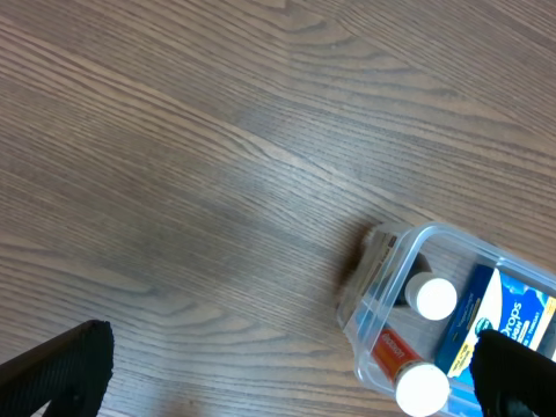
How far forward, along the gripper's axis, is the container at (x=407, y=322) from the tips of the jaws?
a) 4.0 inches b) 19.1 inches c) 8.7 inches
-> c) 8.7 inches
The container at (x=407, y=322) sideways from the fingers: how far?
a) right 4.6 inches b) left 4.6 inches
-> a) right 4.6 inches
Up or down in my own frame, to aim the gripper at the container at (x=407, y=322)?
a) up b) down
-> b) down
